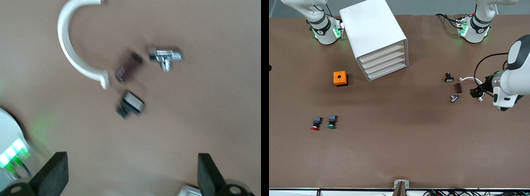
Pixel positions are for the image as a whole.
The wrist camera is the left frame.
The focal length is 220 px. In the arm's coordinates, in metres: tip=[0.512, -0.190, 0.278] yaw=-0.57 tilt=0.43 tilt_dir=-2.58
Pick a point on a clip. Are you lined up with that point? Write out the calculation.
Clip: at (64, 33)
Where the gripper would land: (169, 45)
Offset right in the image ≈ -0.204 m
Offset up in the image ≈ 0.019 m
Image right, in the arm's axes = (cos(yaw), sin(yaw)) = (cos(-0.57), sin(-0.57)) = (0.842, -0.540)
Image up, in the arm's axes = (-sin(yaw), cos(yaw)) = (0.540, 0.842)
Move = offset right × image right + offset up × image up = -0.204 × (0.842, -0.540) + 0.019 × (0.540, 0.842) = (-0.162, 0.126) m
Goal = tip + move = (0.512, -0.190) + (-0.162, 0.126) = (0.350, -0.064) m
Distance to move = √((-0.162)² + 0.126²) = 0.205 m
Lined up (within 0.02 m)? 0.205 ≥ 0.02, so no
